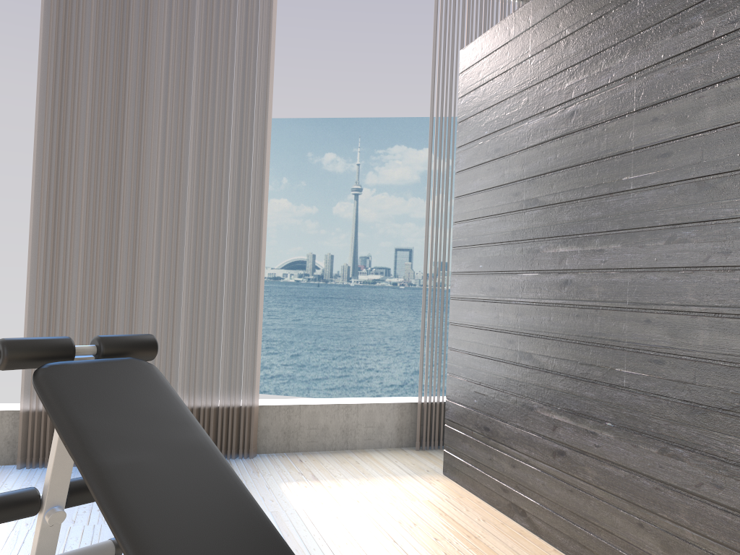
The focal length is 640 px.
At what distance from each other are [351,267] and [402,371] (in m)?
5.92

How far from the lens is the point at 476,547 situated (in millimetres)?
2309

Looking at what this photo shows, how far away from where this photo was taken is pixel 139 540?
1.30 metres

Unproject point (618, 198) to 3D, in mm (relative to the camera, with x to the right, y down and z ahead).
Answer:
(817, -260, 2102)

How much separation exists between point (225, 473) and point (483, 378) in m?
1.56

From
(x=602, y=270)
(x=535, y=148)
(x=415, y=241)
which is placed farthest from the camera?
(x=415, y=241)

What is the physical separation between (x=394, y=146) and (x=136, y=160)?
3052 cm

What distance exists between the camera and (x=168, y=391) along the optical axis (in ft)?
5.80

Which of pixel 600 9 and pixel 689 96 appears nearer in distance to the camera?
pixel 689 96

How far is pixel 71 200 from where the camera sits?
309 centimetres

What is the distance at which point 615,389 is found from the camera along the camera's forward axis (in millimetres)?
2076

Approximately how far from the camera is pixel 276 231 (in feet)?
112

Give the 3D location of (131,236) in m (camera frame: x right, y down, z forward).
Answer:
(-1.18, -0.20, 3.18)

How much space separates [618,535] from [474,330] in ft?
3.76

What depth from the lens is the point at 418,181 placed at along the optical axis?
107ft

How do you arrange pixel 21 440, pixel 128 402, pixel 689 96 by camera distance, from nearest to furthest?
pixel 128 402 < pixel 689 96 < pixel 21 440

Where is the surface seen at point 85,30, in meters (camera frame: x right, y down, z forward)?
(-1.38, -1.20, 3.11)

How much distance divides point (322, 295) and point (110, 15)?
3046 centimetres

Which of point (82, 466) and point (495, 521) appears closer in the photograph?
point (82, 466)

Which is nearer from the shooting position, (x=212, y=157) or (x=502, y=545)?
(x=502, y=545)

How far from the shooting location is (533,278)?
254 cm

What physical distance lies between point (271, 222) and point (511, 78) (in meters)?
31.9

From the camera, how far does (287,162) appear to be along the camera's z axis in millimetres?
34020
